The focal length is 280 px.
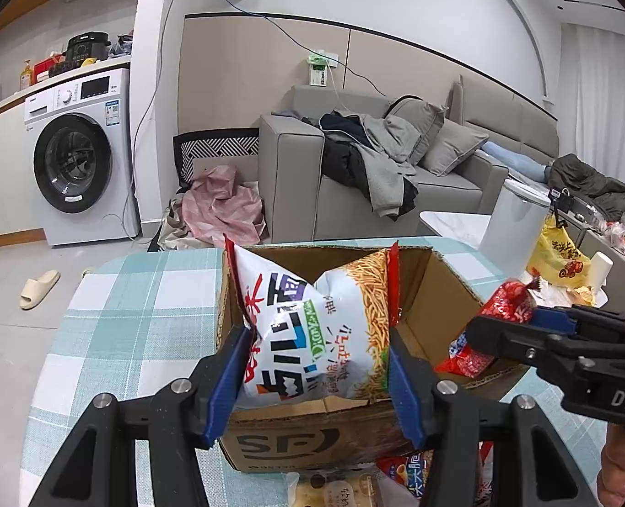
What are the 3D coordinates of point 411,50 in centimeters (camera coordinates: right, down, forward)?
(75.2, -156.0, 164.7)

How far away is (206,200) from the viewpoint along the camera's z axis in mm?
1499

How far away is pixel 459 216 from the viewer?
939 mm

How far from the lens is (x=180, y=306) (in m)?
0.311

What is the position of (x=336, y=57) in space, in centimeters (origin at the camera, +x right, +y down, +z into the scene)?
(15.7, -133.6, 157.2)

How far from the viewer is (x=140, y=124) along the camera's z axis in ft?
3.302

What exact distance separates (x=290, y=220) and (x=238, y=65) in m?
1.136

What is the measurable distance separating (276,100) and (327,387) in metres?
1.884

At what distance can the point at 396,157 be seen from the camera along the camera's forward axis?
4.398ft

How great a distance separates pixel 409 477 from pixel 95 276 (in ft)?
1.487

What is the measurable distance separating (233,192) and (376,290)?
1.672 metres

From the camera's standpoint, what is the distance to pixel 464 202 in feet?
4.773

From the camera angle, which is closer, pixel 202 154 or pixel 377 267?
pixel 377 267

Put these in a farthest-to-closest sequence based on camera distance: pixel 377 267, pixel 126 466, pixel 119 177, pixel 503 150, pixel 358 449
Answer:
pixel 503 150 → pixel 119 177 → pixel 358 449 → pixel 377 267 → pixel 126 466

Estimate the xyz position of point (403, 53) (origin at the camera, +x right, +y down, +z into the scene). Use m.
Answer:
(0.678, -1.516, 1.646)

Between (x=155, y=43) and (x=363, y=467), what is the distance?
1457mm

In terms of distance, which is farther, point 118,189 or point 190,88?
point 190,88

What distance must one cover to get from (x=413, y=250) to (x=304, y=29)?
1878mm

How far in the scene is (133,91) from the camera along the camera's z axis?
906 millimetres

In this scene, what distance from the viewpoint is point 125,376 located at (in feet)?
0.702

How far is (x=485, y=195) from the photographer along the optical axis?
1.485m

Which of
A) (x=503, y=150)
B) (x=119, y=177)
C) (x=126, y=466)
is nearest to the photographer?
(x=126, y=466)

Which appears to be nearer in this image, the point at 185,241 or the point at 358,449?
the point at 358,449
